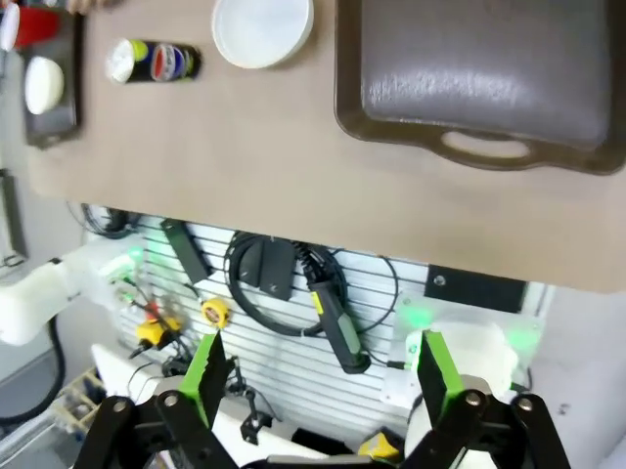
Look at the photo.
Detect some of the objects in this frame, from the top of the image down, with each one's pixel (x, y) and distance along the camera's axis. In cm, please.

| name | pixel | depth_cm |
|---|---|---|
| white bowl | [246, 33] | 35.2 |
| black soda can | [132, 61] | 29.8 |
| white bowl | [44, 82] | 47.4 |
| brown serving tray | [351, 115] | 33.0 |
| dark gray tray | [61, 123] | 56.5 |
| yellow tape measure | [215, 310] | 71.1 |

